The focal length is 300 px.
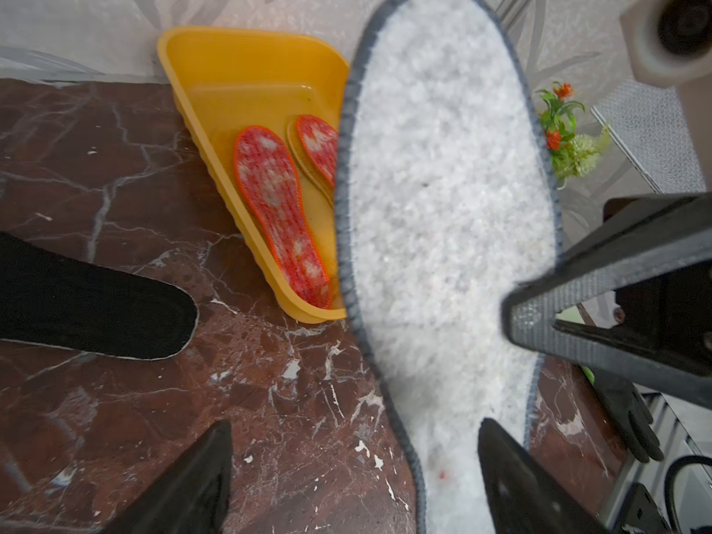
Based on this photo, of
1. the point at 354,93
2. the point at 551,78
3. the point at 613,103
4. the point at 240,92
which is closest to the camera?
the point at 354,93

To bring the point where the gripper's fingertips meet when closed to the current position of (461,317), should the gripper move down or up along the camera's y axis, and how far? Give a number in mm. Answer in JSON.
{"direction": "up", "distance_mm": 34}

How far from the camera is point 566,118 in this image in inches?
17.01

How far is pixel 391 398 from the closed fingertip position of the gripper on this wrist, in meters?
0.018

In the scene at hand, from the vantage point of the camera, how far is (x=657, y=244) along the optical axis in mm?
96

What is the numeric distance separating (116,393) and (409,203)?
0.917 ft

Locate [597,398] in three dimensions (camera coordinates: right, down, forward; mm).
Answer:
(397, 201, 491)

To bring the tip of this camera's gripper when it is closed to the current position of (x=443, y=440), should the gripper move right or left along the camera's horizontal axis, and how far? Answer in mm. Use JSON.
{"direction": "right", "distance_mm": 33}

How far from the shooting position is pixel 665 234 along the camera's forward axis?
9.8 cm

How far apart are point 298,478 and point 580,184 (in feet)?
2.199

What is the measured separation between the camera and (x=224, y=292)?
30.8 cm

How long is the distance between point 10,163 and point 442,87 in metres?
0.389

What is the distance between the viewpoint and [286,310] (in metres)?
0.305

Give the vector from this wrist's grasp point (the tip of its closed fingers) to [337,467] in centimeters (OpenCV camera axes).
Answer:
(-1.9, 12.9, 19.2)

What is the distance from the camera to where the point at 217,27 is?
1.163 feet

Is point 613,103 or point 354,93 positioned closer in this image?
point 354,93

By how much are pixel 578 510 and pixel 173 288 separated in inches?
11.99

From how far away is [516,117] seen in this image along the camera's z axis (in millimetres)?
99

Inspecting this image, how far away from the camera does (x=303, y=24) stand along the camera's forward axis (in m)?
0.439

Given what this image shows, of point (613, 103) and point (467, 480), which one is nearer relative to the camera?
point (467, 480)

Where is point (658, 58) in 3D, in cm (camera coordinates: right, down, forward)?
(11.0, -7.1, 10.7)

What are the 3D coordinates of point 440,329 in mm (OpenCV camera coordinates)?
(29, 20, 102)

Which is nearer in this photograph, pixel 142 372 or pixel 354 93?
pixel 354 93

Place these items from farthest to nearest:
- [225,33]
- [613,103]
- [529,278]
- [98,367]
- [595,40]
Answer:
[595,40]
[613,103]
[225,33]
[98,367]
[529,278]

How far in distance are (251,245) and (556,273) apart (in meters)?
0.268

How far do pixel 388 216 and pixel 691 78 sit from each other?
0.116m

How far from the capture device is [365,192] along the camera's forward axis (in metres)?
0.091
